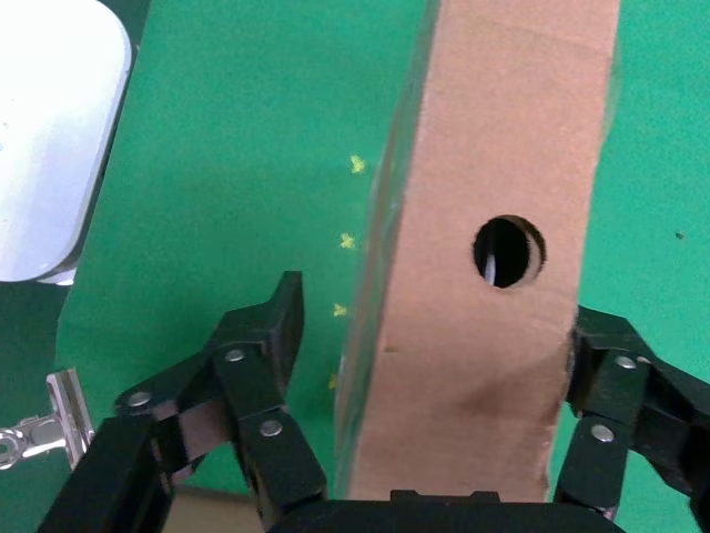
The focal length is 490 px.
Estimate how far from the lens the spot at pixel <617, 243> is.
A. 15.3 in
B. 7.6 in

A

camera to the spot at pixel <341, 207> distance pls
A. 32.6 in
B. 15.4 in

B

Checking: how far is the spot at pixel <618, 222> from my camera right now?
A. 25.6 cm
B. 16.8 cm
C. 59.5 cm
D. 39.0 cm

D

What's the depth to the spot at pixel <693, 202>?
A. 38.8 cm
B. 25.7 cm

A

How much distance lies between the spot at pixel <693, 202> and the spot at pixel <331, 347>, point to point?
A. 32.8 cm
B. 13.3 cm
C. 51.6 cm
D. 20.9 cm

A

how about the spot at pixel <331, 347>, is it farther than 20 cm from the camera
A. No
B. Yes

B

